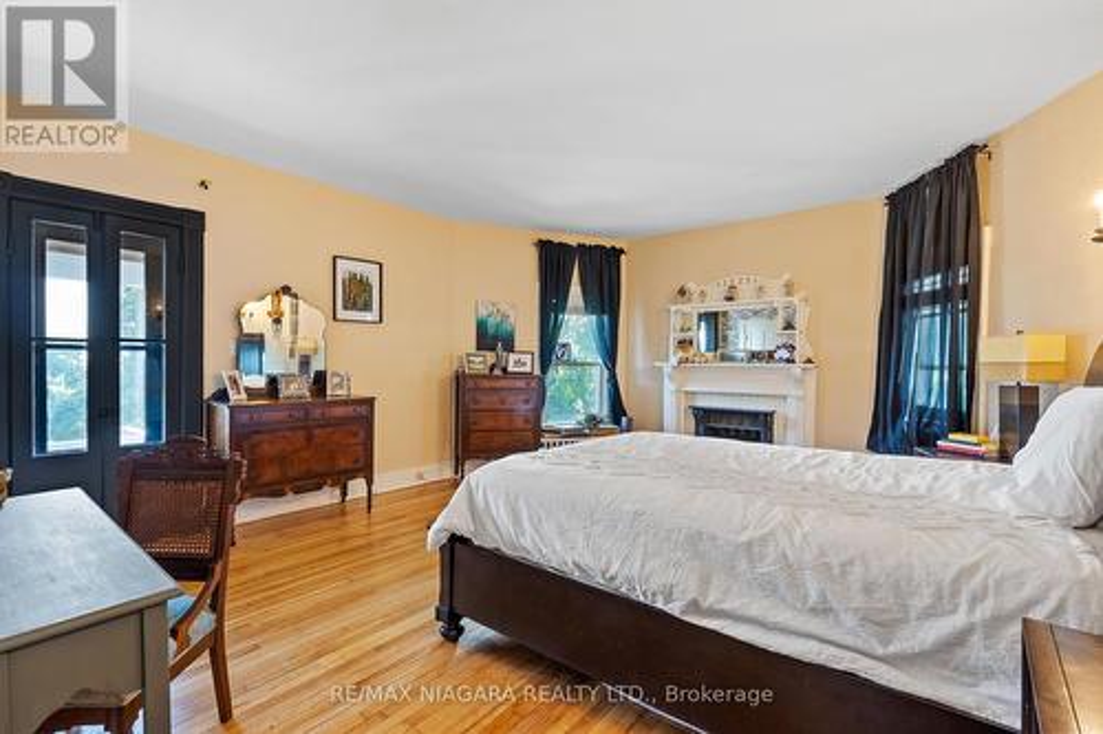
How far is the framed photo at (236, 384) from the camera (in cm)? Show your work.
Endpoints: (231, 370), (238, 402)
Actual size ≈ 22.8 cm
Size in pixels = √((238 − 231)² + (402 − 370)²) = 33 px
Focal length ≈ 530 px
Distance from the camera = focal length × actual size ÷ size in pixels = 530 × 22.8 ÷ 33 = 366.2 cm
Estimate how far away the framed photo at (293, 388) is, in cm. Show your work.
Endpoints: (277, 385), (310, 385)
Actual size ≈ 23.8 cm
Size in pixels = 310 − 277 = 33 px
Distance from the camera = focal length × actual size ÷ size in pixels = 530 × 23.8 ÷ 33 = 382.2 cm
